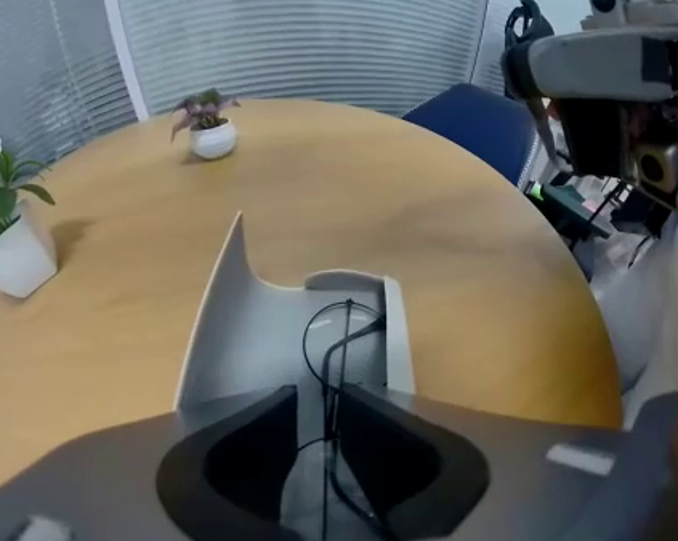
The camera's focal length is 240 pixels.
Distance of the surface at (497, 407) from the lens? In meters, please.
0.119 meters.

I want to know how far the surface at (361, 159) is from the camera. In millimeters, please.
298 millimeters.

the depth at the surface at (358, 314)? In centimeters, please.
15.2 centimeters.

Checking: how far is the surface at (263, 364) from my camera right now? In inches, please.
5.0 inches.

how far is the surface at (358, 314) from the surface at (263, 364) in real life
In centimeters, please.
6.5 centimeters.

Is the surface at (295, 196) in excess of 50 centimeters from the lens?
Nope.

